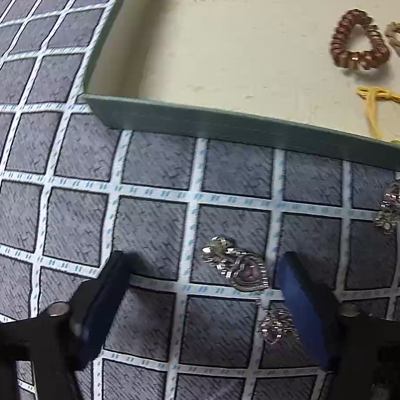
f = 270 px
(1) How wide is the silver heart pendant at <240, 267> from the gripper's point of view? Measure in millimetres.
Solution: 15 millimetres
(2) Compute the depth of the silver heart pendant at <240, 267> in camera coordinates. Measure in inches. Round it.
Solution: 4 inches
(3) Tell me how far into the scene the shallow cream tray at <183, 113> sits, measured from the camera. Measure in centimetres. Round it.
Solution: 10 centimetres
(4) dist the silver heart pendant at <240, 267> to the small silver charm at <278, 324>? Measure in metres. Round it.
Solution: 0.03 metres
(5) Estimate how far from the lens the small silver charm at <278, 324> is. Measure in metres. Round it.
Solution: 0.11 metres
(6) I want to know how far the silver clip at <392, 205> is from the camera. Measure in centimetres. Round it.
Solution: 11 centimetres
